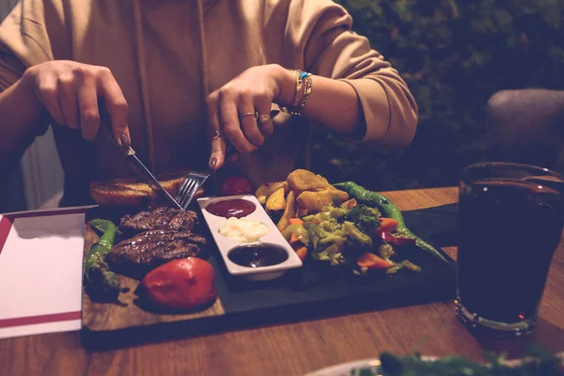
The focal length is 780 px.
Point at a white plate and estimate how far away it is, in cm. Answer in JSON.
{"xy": [265, 240], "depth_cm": 75.1}
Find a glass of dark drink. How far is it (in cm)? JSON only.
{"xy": [507, 243], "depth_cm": 64.4}
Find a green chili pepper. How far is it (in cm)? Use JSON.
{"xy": [386, 212], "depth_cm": 85.9}
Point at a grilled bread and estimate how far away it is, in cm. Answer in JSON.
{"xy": [134, 191], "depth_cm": 89.0}
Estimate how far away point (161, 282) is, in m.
0.677
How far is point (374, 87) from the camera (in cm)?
101.6
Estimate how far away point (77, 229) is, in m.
0.837
